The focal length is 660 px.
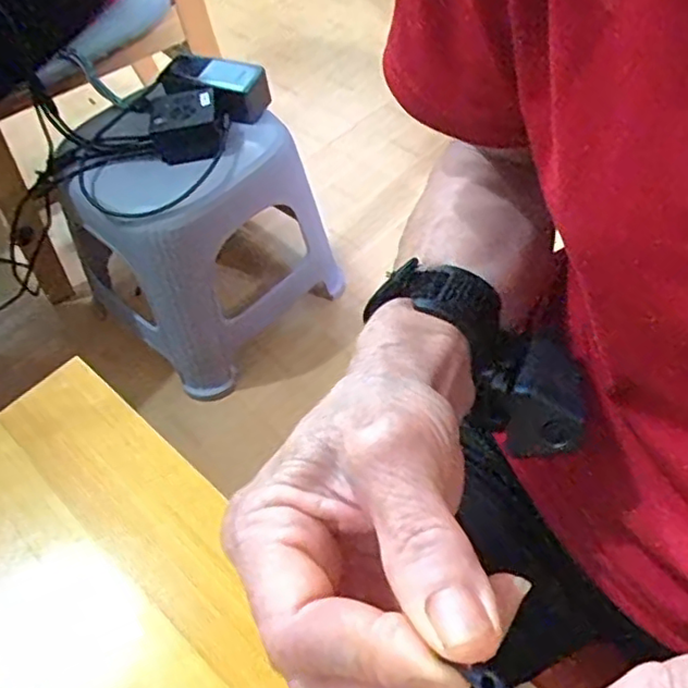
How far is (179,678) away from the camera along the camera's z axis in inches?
10.76

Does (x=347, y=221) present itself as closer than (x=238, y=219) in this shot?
No

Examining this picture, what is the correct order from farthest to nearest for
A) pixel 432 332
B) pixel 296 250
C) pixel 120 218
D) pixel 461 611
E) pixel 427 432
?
1. pixel 296 250
2. pixel 120 218
3. pixel 432 332
4. pixel 427 432
5. pixel 461 611

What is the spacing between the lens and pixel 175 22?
96.6 centimetres

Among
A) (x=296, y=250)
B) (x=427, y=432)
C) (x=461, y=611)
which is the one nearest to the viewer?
(x=461, y=611)

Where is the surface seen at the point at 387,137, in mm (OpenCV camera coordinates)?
(87, -419, 1344)

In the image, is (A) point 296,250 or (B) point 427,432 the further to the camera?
(A) point 296,250

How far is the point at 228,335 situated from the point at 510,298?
690 mm

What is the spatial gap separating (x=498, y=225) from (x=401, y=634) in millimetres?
208

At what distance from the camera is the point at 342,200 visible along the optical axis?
3.949 ft

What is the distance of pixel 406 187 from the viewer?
1.26m

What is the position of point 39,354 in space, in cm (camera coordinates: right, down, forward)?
(-53.3, 1.8, 116.0)

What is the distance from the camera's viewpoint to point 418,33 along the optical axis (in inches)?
11.44

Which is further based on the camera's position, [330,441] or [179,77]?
[179,77]

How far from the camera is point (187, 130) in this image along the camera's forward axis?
784 millimetres

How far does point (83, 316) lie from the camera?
115.0cm

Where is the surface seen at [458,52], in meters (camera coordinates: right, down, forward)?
(0.050, -0.128, 0.290)

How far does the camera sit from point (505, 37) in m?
0.28

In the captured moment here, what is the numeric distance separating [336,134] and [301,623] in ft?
4.12

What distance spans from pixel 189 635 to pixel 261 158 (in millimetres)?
640

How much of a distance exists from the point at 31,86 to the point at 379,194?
0.61 m

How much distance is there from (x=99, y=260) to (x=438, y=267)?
30.02 inches

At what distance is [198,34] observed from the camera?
3.474 ft
